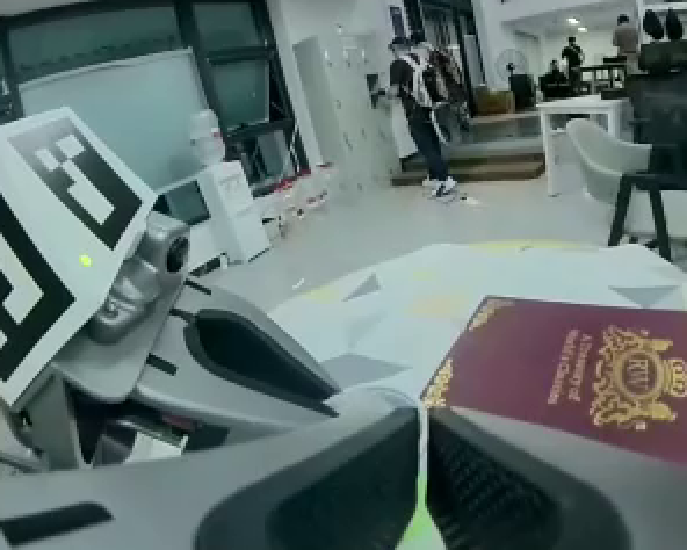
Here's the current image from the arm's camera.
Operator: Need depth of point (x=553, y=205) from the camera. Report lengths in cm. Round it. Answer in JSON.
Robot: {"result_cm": 225}
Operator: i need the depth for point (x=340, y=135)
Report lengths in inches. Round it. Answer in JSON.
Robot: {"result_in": 137}
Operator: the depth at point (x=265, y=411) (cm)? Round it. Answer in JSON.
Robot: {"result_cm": 15}
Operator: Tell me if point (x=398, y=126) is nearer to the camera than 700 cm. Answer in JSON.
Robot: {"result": true}
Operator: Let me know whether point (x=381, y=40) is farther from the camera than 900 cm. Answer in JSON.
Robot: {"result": false}
